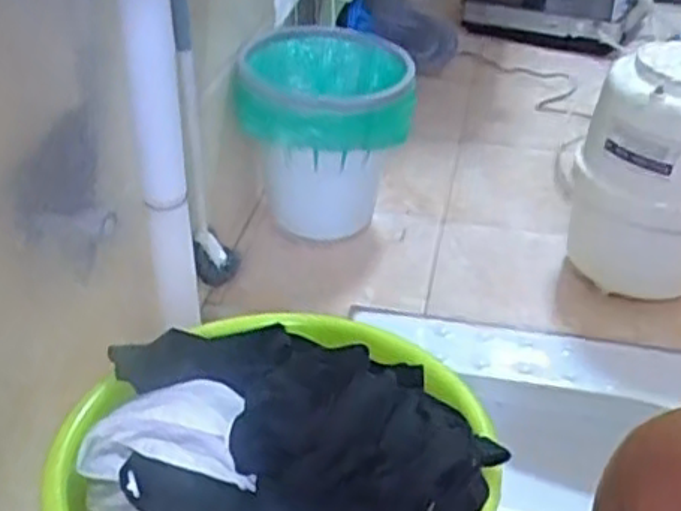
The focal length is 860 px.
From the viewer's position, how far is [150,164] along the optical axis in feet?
2.96

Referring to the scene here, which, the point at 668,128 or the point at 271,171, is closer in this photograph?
the point at 668,128

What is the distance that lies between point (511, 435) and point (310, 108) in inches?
20.61

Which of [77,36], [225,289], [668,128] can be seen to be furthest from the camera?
[225,289]

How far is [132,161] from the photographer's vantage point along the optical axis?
890 mm

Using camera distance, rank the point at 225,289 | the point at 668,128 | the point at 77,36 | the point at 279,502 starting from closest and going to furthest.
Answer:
the point at 279,502 < the point at 77,36 < the point at 668,128 < the point at 225,289

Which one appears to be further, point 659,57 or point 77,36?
point 659,57

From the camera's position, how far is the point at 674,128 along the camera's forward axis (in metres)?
1.05

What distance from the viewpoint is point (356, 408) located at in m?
0.54

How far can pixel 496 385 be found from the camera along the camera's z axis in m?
1.14

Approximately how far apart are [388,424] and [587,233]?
763mm

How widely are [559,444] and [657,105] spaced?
448 mm

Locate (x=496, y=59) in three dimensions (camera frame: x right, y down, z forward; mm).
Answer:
(330, -416, 1820)

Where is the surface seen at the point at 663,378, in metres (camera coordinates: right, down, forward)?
(0.422, 0.160, 1.123)

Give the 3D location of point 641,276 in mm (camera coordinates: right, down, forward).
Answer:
(440, 31, 1258)

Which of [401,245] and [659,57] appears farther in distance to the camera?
[401,245]

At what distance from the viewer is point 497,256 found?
133.9 centimetres

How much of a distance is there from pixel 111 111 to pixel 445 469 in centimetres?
50.3

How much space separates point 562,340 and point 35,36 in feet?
2.53

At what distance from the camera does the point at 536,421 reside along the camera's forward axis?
112.7cm

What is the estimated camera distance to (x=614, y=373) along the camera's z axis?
1123mm

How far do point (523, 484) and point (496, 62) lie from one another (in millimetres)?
987

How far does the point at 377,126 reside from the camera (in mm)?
1220
